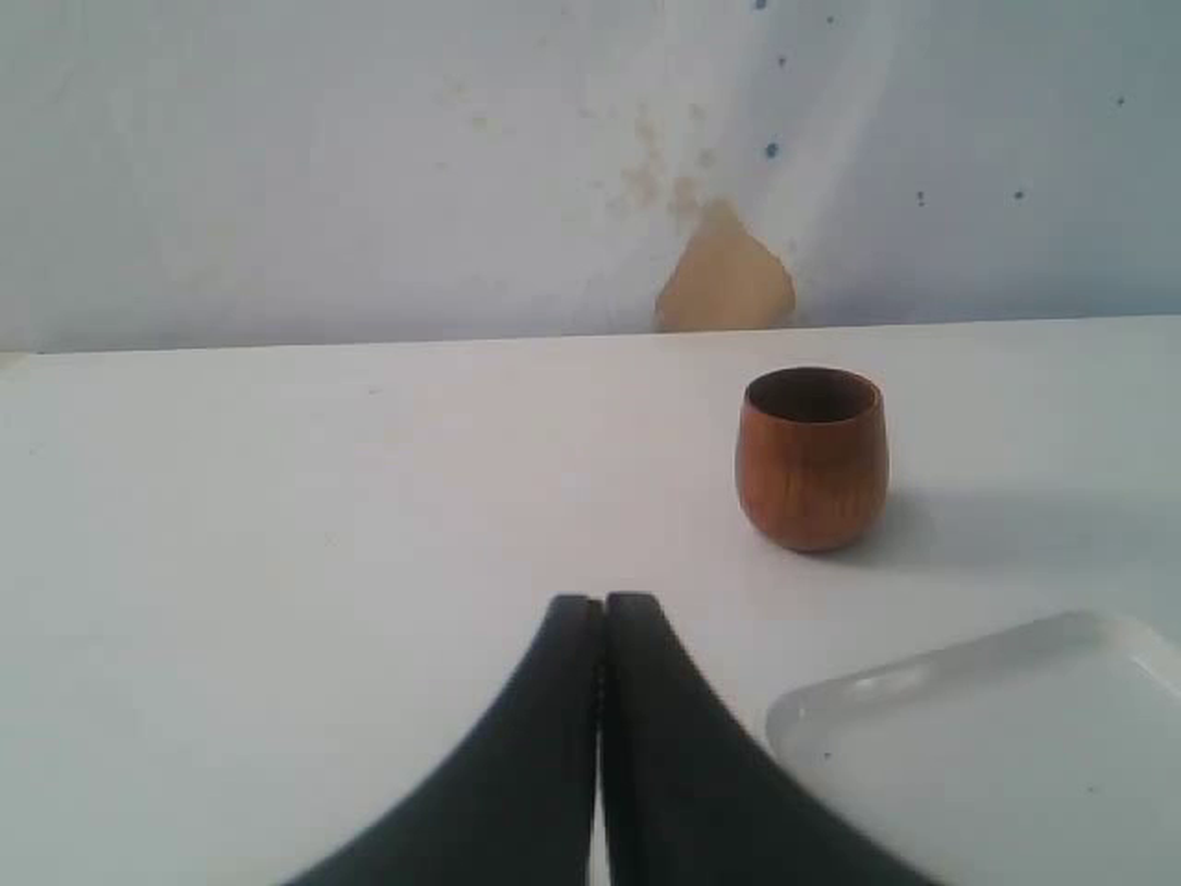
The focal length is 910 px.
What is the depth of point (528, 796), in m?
0.071
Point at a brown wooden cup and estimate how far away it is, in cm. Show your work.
Pixel: (814, 456)
Edges: (737, 459), (888, 459)
Apparent span = 888 - 737 = 151 px
Real span: about 7.0 cm
Depth = focal length * real span / apparent span = 910 * 7.0 / 151 = 42.2 cm
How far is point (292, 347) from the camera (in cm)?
78.8
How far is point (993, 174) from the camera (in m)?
0.695
